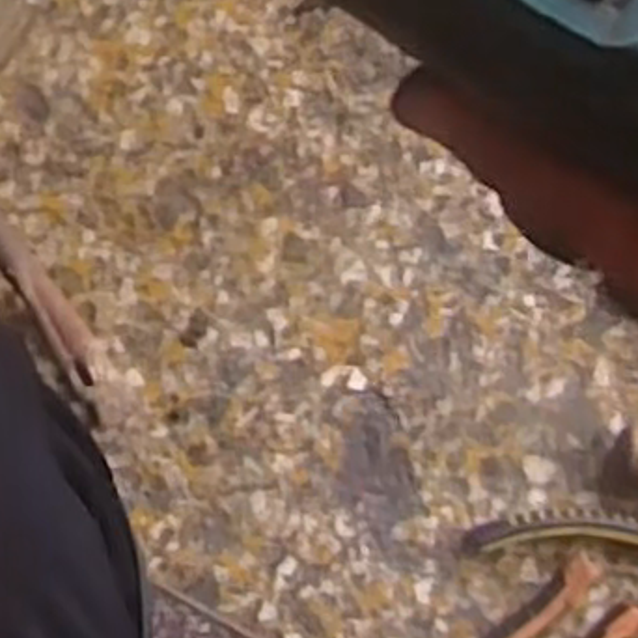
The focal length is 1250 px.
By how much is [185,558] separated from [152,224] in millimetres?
188

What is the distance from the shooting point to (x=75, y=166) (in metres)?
0.707

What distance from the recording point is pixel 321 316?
2.274 feet

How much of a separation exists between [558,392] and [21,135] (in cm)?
33.4

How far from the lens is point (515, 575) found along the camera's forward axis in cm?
68.6

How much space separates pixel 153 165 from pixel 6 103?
9.5 cm

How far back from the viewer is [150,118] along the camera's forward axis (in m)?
0.702

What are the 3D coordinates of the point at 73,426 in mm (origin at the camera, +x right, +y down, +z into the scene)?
(-79, 35, 399)

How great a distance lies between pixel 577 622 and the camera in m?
0.684

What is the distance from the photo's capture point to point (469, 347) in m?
0.690

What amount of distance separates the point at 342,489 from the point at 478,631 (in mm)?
104

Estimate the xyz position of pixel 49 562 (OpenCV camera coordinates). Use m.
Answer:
(-0.081, 0.073, 0.370)

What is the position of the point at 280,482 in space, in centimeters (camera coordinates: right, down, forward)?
(-2.1, 9.0, 69.6)

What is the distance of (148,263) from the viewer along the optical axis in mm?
702

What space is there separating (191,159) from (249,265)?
0.069 m

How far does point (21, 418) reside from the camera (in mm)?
368

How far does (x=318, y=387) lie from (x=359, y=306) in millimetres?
50

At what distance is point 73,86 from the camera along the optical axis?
70.6 cm
